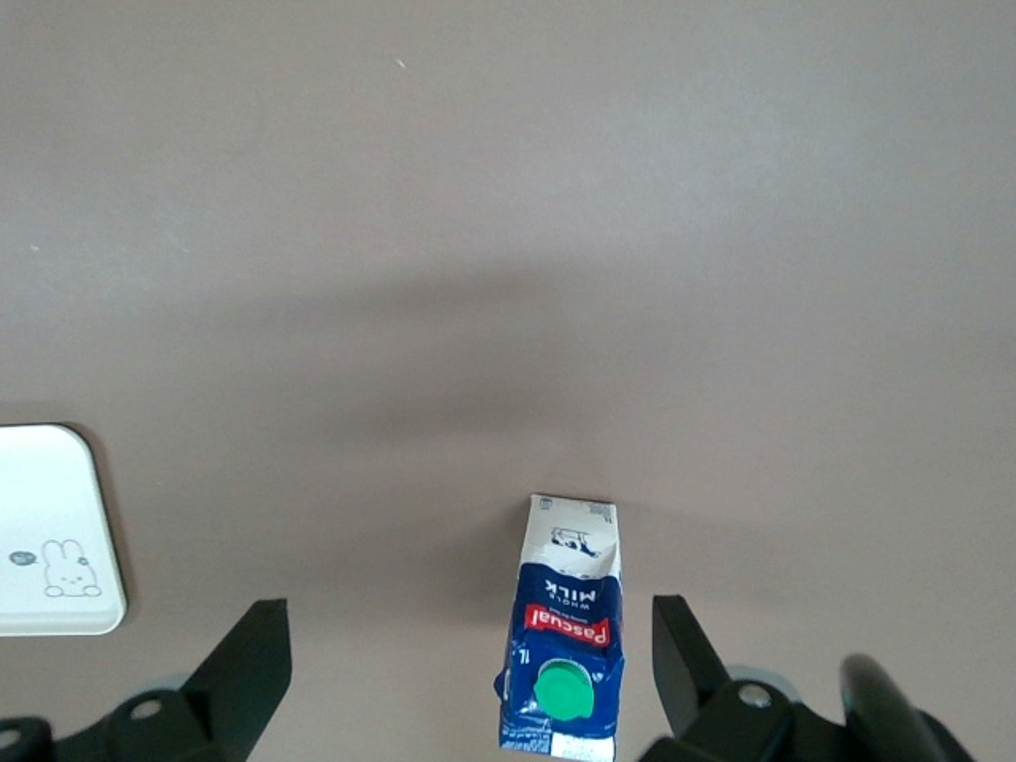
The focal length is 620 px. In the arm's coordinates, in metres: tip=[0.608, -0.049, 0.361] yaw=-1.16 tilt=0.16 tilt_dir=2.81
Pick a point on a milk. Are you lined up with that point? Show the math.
Milk: pixel (564, 645)
Where the gripper would land: (541, 353)
Gap right in the image ~ 0.023 m
Gap up in the image ~ -0.146 m
Image right, in the arm's axes = (cos(yaw), sin(yaw)) = (cos(-1.16), sin(-1.16)) = (0.399, -0.917)
Image up, in the arm's axes = (-sin(yaw), cos(yaw)) = (0.917, 0.399)
Move = gap right * image right + gap up * image up = 0.023 * (0.399, -0.917) + (-0.146) * (0.917, 0.399) = (-0.125, -0.079) m
New position = tip + move = (0.608, -0.049) + (-0.125, -0.079) = (0.483, -0.128) m
Distance to move = sqrt((-0.125)**2 + (-0.079)**2) = 0.148 m
Lined up (within 0.02 m)? 0.148 >= 0.02, so no
